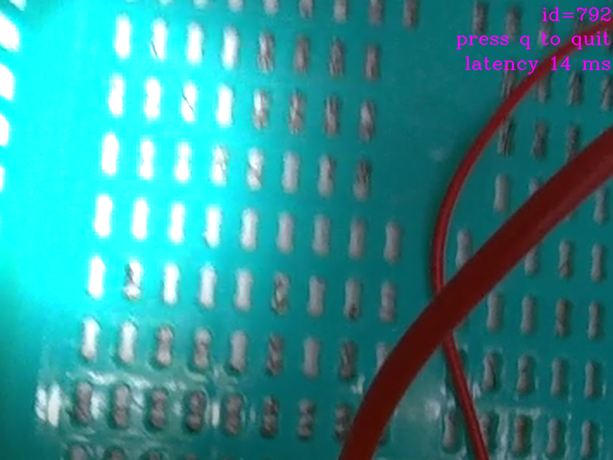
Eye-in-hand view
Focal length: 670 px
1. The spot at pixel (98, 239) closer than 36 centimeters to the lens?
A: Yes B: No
A
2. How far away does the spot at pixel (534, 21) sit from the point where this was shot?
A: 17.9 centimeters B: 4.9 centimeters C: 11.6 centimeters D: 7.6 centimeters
A
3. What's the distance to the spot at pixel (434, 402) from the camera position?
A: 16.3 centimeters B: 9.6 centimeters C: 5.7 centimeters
A
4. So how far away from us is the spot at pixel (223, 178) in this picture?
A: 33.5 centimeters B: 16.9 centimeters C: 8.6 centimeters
B
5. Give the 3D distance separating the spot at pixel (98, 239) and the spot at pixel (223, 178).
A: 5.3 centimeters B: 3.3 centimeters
B
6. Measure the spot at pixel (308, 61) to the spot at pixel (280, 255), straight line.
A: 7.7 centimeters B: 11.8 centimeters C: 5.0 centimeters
C
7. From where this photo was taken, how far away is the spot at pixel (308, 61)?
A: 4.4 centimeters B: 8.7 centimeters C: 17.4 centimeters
C
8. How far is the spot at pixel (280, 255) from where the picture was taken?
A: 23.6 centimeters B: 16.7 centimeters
B
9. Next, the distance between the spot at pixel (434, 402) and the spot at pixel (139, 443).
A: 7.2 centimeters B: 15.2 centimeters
A
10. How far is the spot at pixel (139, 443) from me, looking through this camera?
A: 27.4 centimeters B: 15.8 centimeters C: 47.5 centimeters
B
